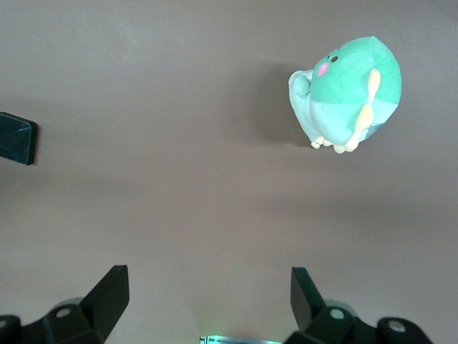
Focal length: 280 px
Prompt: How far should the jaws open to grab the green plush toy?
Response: 108 millimetres

